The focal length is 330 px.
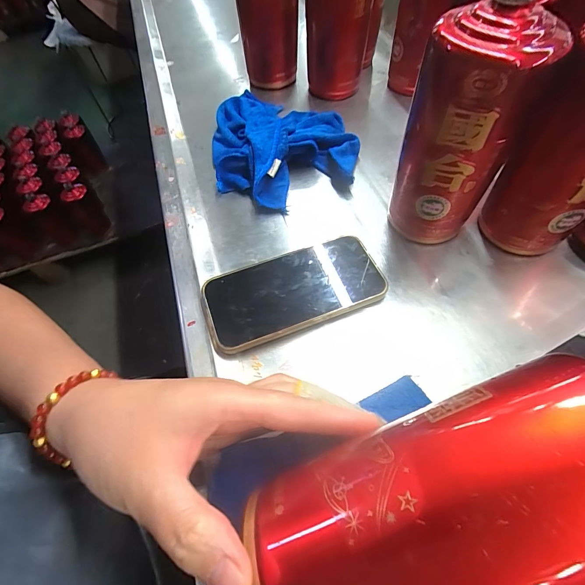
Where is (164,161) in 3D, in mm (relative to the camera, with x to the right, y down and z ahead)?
(-161, -165, 420)

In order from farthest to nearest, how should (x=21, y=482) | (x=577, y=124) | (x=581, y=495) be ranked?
(x=577, y=124) → (x=21, y=482) → (x=581, y=495)

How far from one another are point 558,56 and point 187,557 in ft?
1.04

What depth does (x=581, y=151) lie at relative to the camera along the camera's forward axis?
237 mm

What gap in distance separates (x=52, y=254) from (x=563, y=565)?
4.390ft

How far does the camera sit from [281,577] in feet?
0.44

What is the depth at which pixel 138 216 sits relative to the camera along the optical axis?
46.47 inches

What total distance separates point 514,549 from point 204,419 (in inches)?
5.32

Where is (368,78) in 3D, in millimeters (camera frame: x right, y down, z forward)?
(114, -321, 500)

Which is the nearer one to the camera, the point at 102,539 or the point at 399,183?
the point at 102,539

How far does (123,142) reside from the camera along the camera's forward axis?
1.50m

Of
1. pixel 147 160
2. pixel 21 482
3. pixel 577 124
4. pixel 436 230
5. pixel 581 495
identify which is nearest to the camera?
pixel 581 495

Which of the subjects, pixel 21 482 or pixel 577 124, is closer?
pixel 21 482

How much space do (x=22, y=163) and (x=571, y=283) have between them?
1.43 m

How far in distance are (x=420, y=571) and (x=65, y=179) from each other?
51.17 inches

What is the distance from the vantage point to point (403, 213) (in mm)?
321

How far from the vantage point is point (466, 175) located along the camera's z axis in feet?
0.83

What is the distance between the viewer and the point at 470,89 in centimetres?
20.5

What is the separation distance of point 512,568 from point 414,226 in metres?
0.26

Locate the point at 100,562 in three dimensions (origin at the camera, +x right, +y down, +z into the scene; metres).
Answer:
(-0.099, 0.139, 0.171)

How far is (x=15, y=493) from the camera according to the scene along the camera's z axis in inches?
6.46

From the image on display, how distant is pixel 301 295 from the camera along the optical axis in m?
0.30

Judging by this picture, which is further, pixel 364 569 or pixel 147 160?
pixel 147 160
